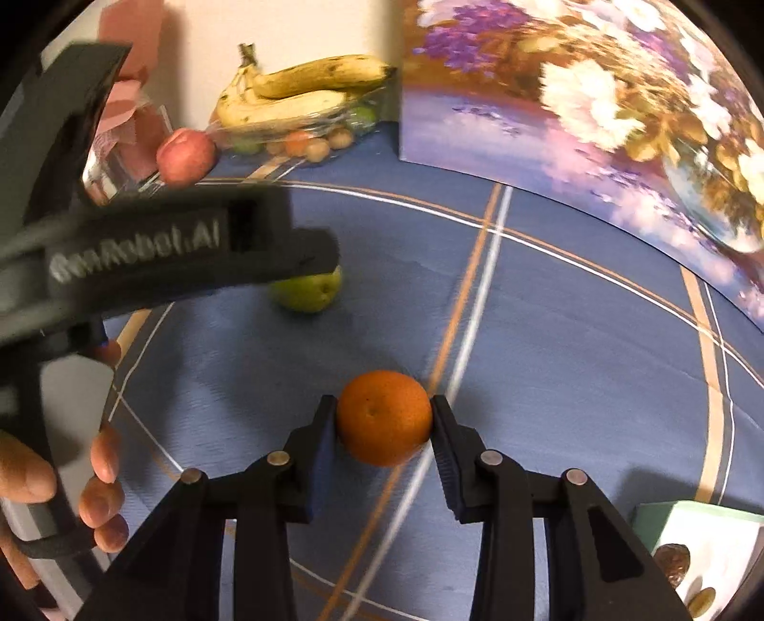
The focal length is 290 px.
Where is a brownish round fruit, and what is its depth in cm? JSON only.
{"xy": [383, 408], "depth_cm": 10.0}
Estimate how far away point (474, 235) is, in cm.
17.8
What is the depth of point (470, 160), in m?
0.207
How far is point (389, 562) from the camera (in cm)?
9.8
